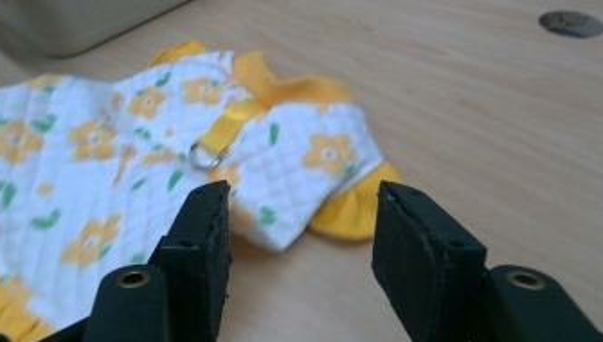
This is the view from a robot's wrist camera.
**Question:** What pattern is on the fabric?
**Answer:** It has a floral print with green leaves on a white quilted background.

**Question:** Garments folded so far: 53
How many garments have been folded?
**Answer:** 53 garments

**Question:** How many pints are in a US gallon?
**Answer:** There are 8 US pints in a US gallon.

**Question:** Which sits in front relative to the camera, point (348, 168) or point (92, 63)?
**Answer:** Point (348, 168) is the nearer one.

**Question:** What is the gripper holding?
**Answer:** The gripper doesn't appear to be holding anything; its jaws are open.

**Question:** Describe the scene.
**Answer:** A small quilted garment lies on a light wood-look surface, with a pair of open black gripper jaws in the foreground. Part of a greyish object shows at the top left, and there is a dark round spot on the surface at the top right.

